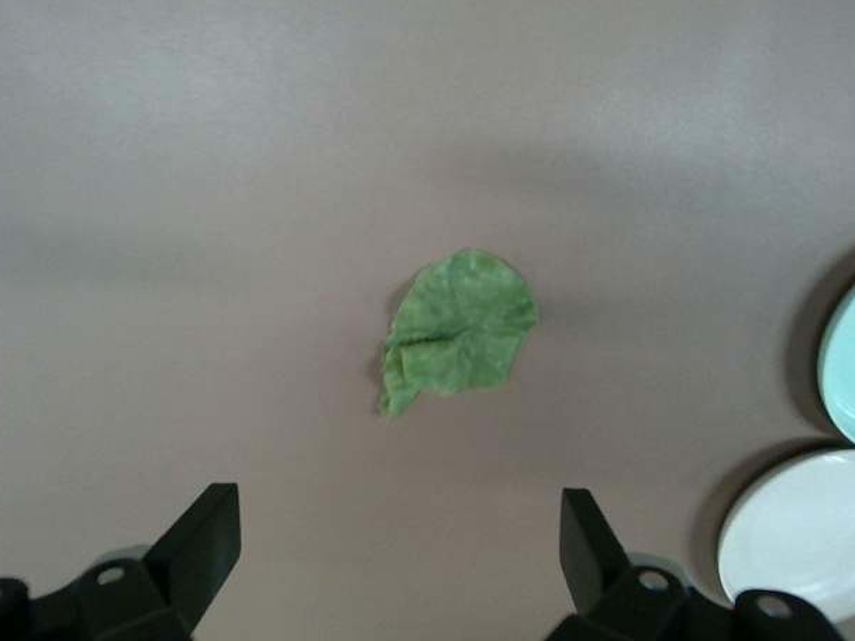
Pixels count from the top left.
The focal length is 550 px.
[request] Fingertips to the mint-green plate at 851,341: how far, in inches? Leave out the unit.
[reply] 17.4
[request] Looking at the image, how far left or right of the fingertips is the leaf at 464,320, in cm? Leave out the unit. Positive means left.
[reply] -3.1
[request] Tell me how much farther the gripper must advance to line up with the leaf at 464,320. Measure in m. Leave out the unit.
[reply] 0.254
